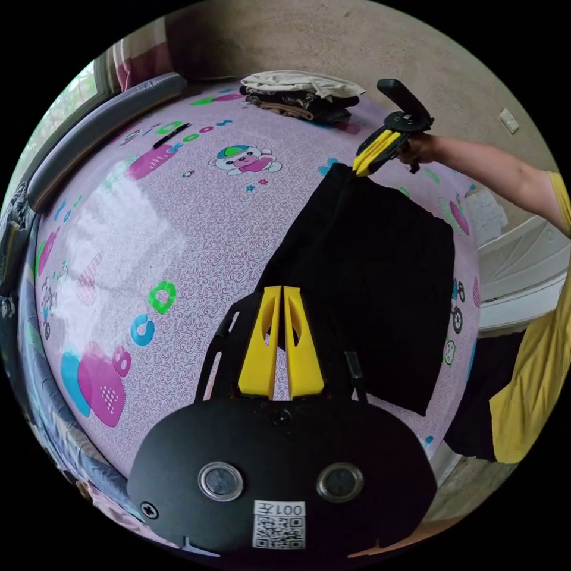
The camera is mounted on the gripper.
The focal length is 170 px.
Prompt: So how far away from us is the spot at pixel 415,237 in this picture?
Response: 256mm

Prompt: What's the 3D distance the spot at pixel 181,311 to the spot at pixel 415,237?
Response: 407mm

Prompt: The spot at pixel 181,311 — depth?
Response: 191mm

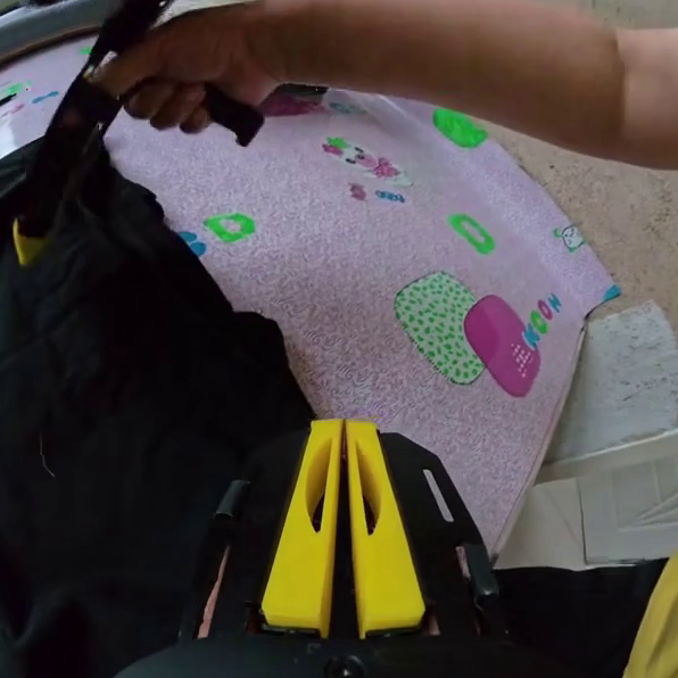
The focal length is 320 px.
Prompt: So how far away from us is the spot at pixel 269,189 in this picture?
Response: 365mm

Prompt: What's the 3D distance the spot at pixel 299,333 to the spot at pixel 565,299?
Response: 565mm

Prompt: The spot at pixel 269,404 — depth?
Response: 218mm

